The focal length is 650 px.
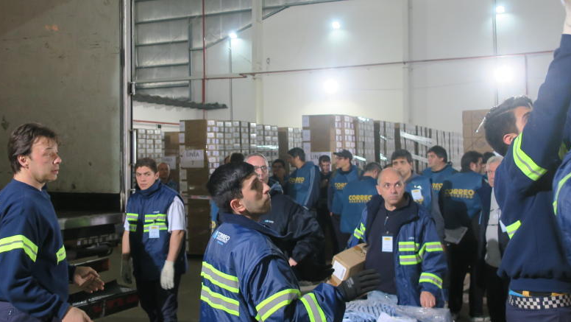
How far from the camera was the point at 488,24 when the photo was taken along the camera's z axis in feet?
55.0

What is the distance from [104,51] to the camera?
17.4 feet

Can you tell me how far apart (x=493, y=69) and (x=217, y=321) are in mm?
15702

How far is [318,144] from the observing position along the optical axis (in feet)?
35.9

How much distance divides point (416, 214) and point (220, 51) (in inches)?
636

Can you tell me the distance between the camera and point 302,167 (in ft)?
31.7

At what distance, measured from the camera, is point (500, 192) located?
2.77 metres

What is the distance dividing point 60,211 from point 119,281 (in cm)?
312

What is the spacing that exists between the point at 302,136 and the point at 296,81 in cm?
747

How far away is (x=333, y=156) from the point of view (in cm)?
1093

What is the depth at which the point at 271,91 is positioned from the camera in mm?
19125

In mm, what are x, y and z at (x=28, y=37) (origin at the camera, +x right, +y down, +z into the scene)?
(-2283, -1097, 5648)

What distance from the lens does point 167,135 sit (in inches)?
446

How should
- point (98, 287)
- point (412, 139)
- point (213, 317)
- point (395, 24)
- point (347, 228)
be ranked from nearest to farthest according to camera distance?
point (213, 317) → point (98, 287) → point (347, 228) → point (412, 139) → point (395, 24)

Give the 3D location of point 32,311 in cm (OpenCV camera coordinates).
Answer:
(-111, 66, 280)

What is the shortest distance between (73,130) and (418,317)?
3425mm

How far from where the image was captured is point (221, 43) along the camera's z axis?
1980 centimetres

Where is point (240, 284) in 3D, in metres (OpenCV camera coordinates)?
(-0.16, 0.42, 2.23)

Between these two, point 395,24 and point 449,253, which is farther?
point 395,24

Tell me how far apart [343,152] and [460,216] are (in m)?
2.65

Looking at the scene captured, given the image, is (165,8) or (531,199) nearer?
(531,199)

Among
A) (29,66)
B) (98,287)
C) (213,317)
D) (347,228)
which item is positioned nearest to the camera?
(213,317)

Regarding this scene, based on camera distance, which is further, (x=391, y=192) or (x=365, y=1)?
(x=365, y=1)
